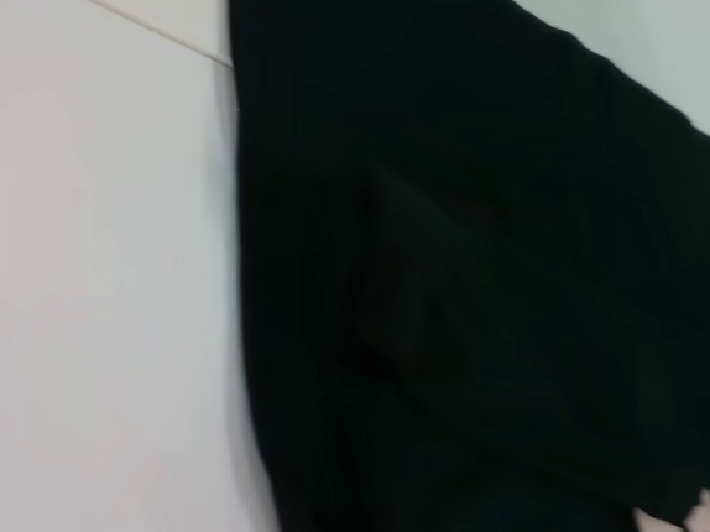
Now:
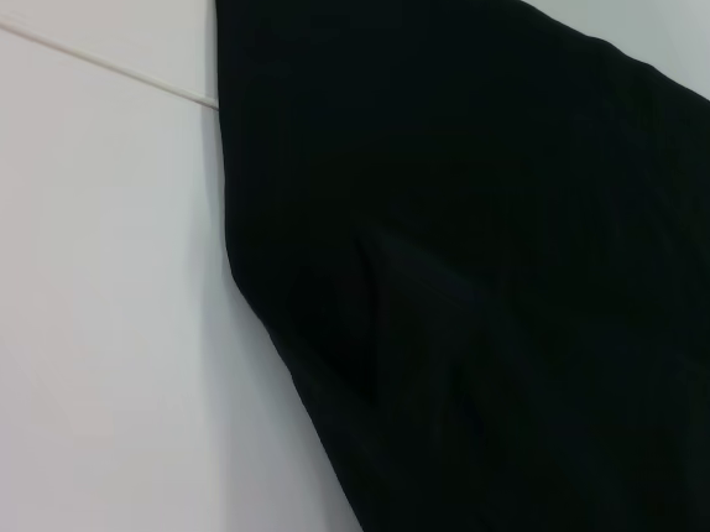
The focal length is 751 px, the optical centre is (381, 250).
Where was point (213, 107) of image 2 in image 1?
[225, 64]
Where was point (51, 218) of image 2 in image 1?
[90, 152]
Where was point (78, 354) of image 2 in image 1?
[119, 273]
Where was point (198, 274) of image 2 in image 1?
[218, 213]
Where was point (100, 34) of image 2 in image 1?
out of view
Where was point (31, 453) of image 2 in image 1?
[82, 355]
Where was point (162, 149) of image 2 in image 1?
[183, 99]
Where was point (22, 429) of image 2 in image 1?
[74, 334]
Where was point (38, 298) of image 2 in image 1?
[82, 222]
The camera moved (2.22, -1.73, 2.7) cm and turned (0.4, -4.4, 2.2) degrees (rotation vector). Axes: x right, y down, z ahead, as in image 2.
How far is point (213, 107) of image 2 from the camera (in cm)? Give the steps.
In image 1: (225, 64)
Lens distortion: small
Corrected for the turn = (225, 64) rotated by (-0.4, 4.4, -2.2) degrees = (278, 77)
Parallax in x = 278 − 213 = 65 px
Pixels from centre = 278 − 381 = -103 px
Depth = (focal length × move right − pixels from centre × move ahead) / parallax = (751 × 2.22 − (-103) × 2.7) / 65 = (1667.22 − (-278.1)) / 65 = 1945.32 / 65 = 29.9 cm
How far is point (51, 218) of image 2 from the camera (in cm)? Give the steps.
In image 1: (90, 152)
Lens distortion: small
Corrected for the turn = (90, 152) rotated by (-0.4, 4.4, -2.2) degrees = (151, 170)
Parallax in x = 151 − 51 = 100 px
Pixels from centre = 151 − 381 = -230 px
Depth = (focal length × move right − pixels from centre × move ahead) / parallax = (751 × 2.22 − (-230) × 2.7) / 100 = (1667.22 − (-621)) / 100 = 2288.22 / 100 = 22.9 cm
